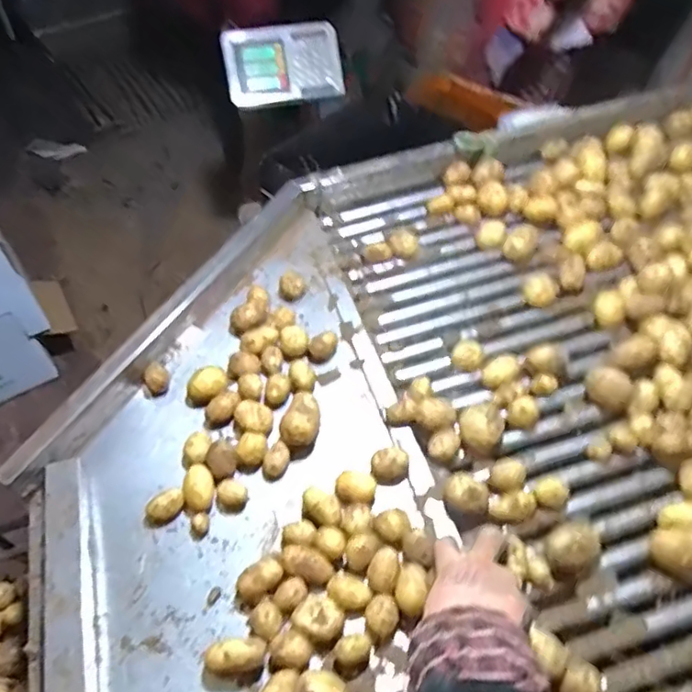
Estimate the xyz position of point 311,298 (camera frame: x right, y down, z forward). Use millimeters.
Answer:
(-47, -65, 815)

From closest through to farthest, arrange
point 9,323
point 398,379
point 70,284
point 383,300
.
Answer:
1. point 398,379
2. point 383,300
3. point 9,323
4. point 70,284

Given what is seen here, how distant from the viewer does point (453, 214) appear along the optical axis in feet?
2.874

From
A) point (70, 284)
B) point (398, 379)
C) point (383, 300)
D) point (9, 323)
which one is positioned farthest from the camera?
point (70, 284)

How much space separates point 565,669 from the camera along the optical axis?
1.662ft

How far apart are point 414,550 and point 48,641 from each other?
353 mm

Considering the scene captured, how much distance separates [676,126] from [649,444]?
59.0cm

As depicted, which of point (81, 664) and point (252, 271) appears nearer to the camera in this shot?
point (81, 664)

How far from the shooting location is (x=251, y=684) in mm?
543

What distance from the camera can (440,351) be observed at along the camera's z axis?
0.744 meters

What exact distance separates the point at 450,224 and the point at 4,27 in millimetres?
2316

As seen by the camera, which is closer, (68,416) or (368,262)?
(68,416)

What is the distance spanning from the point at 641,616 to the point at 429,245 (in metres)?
0.522

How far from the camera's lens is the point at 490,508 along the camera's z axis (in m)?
0.604

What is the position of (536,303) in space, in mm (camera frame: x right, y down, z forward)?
(246, -55, 766)

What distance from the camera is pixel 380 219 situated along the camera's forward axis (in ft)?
2.972

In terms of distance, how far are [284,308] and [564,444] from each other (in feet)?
1.240

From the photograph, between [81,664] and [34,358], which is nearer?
[81,664]

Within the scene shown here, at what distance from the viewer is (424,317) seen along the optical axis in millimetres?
785

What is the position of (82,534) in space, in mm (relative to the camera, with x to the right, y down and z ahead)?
(-270, 193, 607)

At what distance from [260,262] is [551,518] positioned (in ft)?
1.654

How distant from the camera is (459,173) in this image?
887 mm

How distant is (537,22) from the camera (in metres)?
1.204
